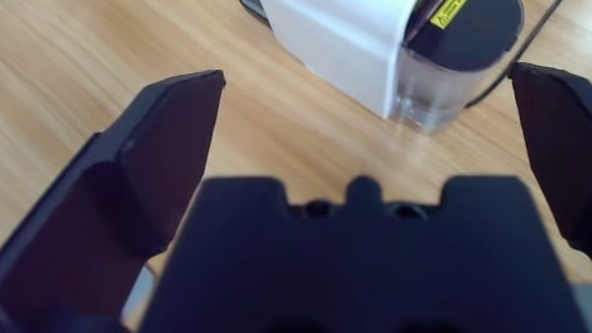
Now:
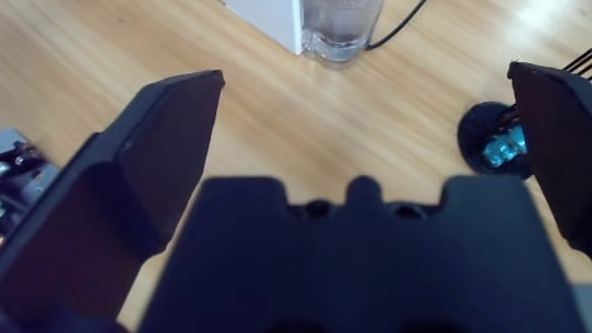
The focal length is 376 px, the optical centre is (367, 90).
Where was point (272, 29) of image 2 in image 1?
[357, 94]
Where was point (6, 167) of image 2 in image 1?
hidden
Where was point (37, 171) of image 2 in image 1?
hidden
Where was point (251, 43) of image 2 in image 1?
[333, 108]
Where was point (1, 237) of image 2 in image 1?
out of view
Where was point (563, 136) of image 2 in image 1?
on the gripper
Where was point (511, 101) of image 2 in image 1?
out of view
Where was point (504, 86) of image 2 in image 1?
out of view
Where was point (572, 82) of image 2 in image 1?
on the gripper
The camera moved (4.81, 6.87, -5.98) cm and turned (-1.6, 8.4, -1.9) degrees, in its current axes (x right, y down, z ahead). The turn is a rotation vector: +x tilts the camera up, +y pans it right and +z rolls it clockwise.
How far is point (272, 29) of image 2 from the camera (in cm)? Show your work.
In image 1: (357, 94)
Lens distortion: small
Without the rotation = (357, 94) rotated by (1.6, -8.4, 1.9) degrees = (301, 82)
Disparity in y = 82 - 29 = 53 px
Pixels from centre = 82 - 90 = -8 px
Depth = (focal length * move down - pixels from centre * move ahead) / disparity = (376 * 6.87 - (-8) * (-5.98)) / 53 = (2583.12 - 47.84) / 53 = 2535.28 / 53 = 47.8 cm
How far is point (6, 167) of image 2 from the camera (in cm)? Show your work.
In image 1: hidden, so can't triangulate
Depth ≈ 36.6 cm
